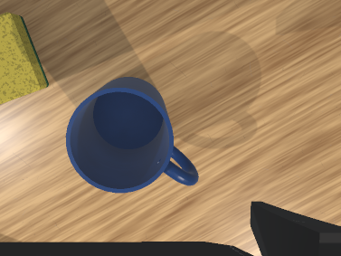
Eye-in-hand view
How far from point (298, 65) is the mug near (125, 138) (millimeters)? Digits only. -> 182
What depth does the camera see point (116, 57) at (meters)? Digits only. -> 0.332
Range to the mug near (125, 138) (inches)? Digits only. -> 13.6
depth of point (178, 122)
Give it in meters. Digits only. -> 0.350
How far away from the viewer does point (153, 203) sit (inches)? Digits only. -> 14.4
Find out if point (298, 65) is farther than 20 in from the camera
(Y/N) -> N
